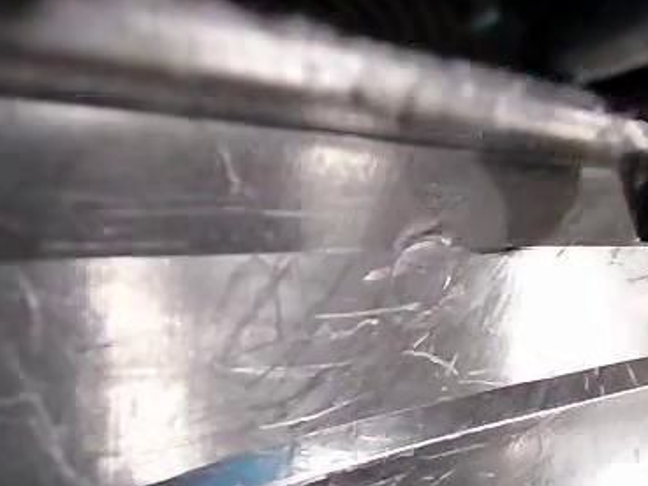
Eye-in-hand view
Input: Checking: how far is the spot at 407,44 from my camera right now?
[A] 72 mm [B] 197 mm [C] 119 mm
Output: [A]
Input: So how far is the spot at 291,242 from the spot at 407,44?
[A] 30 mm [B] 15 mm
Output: [A]
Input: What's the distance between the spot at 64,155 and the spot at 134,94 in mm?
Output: 9 mm.
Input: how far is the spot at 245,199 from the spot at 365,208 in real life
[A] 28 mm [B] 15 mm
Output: [B]
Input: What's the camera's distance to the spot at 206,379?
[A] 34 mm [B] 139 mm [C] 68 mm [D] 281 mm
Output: [C]
